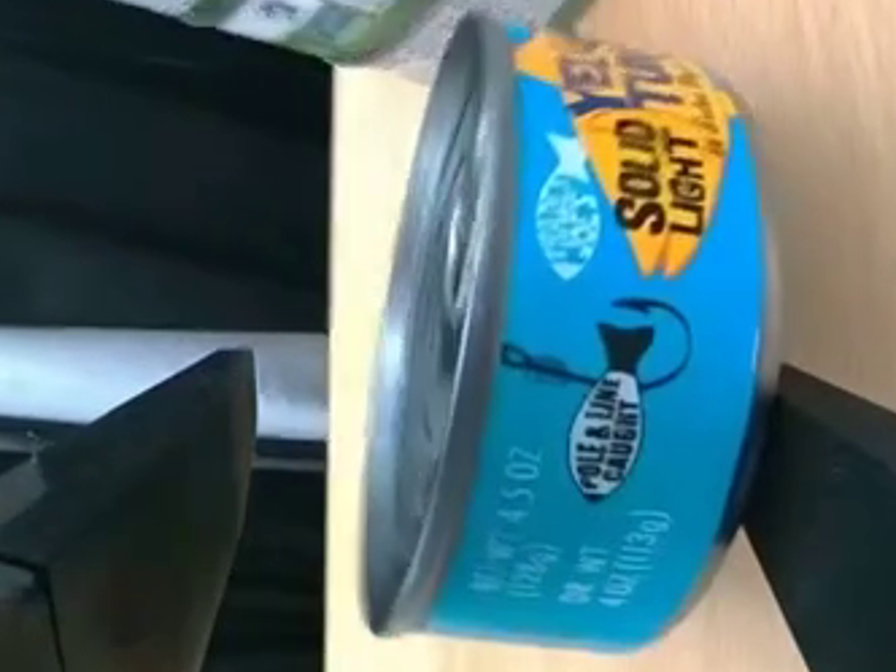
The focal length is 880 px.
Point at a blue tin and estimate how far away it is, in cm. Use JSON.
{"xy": [586, 325], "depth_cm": 8.8}
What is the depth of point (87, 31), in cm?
119.0
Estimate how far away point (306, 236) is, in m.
1.17
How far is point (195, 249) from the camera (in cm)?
107.1
